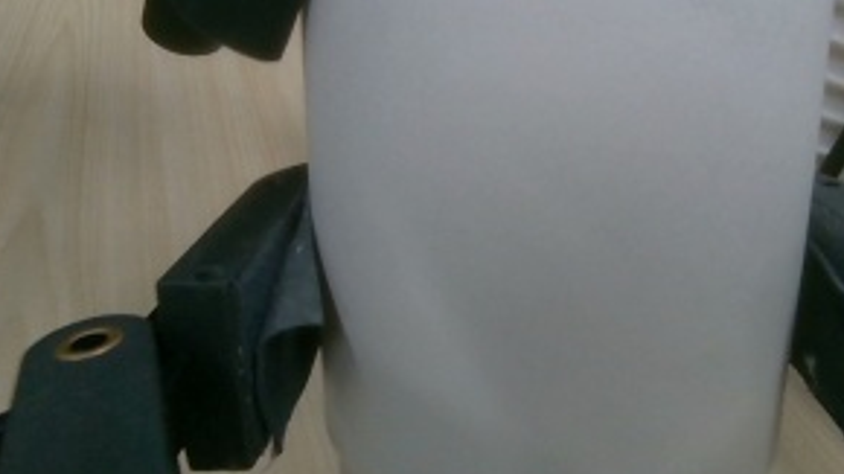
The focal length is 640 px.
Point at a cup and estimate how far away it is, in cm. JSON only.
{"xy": [566, 158], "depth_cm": 6.2}
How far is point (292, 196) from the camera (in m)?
0.083
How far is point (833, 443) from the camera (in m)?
0.182
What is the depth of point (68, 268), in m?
0.201
